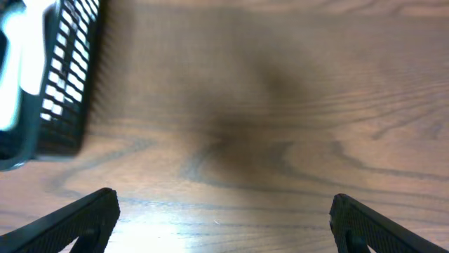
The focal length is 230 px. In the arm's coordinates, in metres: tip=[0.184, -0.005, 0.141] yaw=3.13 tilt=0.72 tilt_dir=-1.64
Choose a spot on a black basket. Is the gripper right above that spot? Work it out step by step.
Black basket: pixel (44, 137)
Where the gripper would land: (214, 200)
Gap right in the image ~ -0.144 m
Gap up in the image ~ 0.050 m
Image right, in the arm's axes = (cos(yaw), sin(yaw)) = (cos(3.13), sin(3.13)) = (-1.000, 0.012)
Image up, in the arm's axes = (-sin(yaw), cos(yaw)) = (-0.012, -1.000)
Move = gap right * image right + gap up * image up = -0.144 * (-1.000, 0.012) + 0.050 * (-0.012, -1.000) = (0.143, -0.052) m
Goal = tip + move = (0.184, -0.005) + (0.143, -0.052) = (0.327, -0.057) m
Distance to move = sqrt(0.143**2 + (-0.052)**2) = 0.152 m
Lined up (within 0.02 m)? 0.152 >= 0.02, so no
